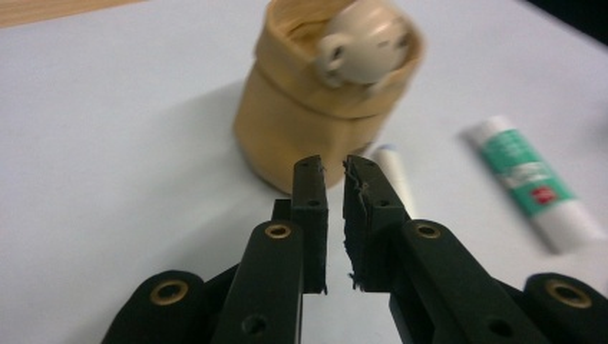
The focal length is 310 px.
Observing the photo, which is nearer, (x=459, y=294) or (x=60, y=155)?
(x=459, y=294)

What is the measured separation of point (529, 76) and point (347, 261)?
303 millimetres

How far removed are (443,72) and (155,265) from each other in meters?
0.277

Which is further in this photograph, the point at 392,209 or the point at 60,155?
the point at 60,155

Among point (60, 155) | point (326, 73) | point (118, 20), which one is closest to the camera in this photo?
point (326, 73)

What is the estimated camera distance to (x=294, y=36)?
0.151m

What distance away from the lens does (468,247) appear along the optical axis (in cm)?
17.8

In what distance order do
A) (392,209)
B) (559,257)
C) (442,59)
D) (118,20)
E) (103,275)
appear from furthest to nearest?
1. (442,59)
2. (118,20)
3. (559,257)
4. (103,275)
5. (392,209)

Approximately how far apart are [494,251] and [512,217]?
3.5 centimetres

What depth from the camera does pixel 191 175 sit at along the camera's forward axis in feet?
0.535

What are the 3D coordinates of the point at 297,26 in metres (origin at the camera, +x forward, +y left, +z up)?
(0.150, 0.003, 0.071)

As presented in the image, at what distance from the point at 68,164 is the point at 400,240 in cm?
16.0

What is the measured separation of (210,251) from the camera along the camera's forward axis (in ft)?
0.468

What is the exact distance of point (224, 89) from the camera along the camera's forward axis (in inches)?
8.06

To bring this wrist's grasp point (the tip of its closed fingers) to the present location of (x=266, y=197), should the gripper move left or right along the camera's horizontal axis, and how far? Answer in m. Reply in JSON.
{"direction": "left", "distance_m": 0.030}

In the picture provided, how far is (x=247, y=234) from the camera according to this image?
5.98 inches

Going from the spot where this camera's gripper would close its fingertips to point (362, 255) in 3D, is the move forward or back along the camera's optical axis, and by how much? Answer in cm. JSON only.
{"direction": "back", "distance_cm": 3.7}

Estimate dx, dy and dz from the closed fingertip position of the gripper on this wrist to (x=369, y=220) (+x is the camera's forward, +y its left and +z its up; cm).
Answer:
(-4.0, -0.6, -0.4)

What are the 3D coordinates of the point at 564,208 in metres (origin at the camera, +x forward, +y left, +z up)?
(0.181, -0.152, -0.021)

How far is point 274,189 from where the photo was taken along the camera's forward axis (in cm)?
17.0

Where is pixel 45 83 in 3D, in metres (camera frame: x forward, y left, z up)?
(0.175, 0.147, 0.050)

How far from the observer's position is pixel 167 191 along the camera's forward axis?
155 mm

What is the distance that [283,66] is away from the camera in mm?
119

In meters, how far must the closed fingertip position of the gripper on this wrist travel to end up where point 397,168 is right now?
0.085

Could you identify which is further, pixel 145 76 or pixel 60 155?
pixel 145 76

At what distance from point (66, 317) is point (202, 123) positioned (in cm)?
11.1

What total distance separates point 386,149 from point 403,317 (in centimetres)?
13.5
